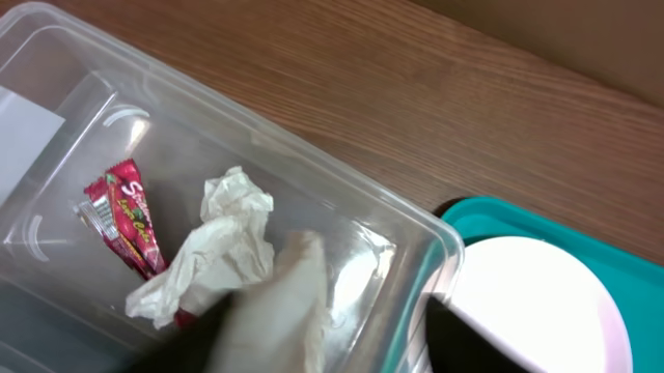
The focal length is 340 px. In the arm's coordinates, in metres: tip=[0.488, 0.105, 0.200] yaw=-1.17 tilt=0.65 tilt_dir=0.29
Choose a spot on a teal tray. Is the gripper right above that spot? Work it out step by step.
Teal tray: at (482, 217)
Spot straight below the gripper: (310, 270)
Gap right in the image ≈ 0.157 m
Gap up in the image ≈ 0.050 m
Image right, in the arm's axes = (cos(yaw), sin(yaw)) = (cos(-1.17), sin(-1.17)) = (0.390, -0.921)
Image up, in the arm's axes = (-sin(yaw), cos(yaw)) = (0.921, 0.390)
Move = gap right * image right + gap up * image up = 0.157 * (0.390, -0.921) + 0.050 * (0.921, 0.390) = (0.107, -0.125) m
New position = tip + move = (0.488, 0.105) + (0.107, -0.125) = (0.595, -0.020) m
Length of the move = sqrt(0.107^2 + (-0.125)^2) = 0.165 m
Lined up (within 0.02 m)? 0.165 >= 0.02, so no
